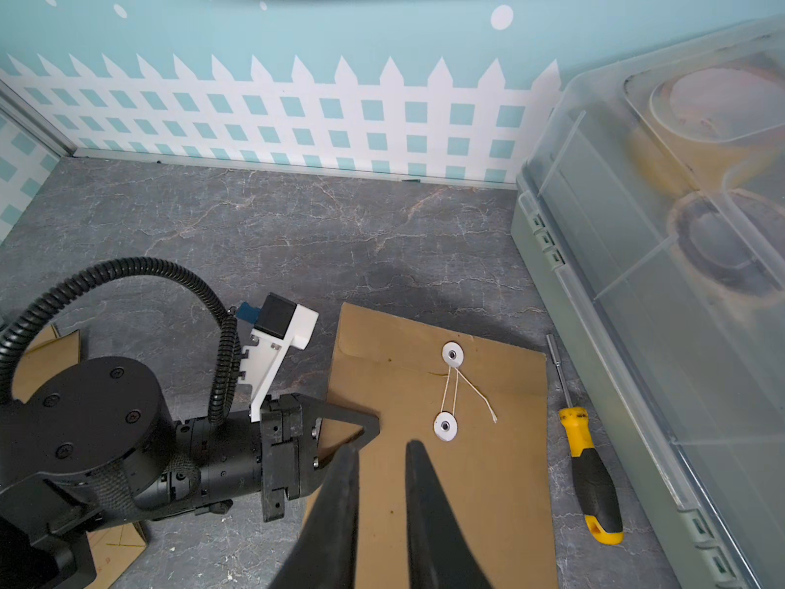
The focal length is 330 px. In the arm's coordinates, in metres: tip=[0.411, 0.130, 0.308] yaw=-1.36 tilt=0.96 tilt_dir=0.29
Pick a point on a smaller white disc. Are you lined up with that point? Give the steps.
Smaller white disc: pixel (444, 426)
Where the gripper would land if lowered vertically: (413, 475)
Offset right in the picture ~ 0.034 m
Offset up in the picture ~ 0.042 m
Picture right, in the arm's axes = (cos(yaw), sin(yaw)) = (cos(-1.36), sin(-1.36)) = (0.209, -0.978)
Picture up, in the arm's axes = (-sin(yaw), cos(yaw)) = (0.978, 0.209)
Move = offset right * picture right + offset up * picture up = 0.034 * (0.209, -0.978) + 0.042 * (0.978, 0.209) = (0.048, -0.024) m
New position = tip + move = (0.411, 0.130) + (0.048, -0.024) = (0.459, 0.106) m
Distance to move = sqrt(0.048**2 + (-0.024)**2) = 0.054 m
Lined up (within 0.02 m)? 0.054 >= 0.02, so no
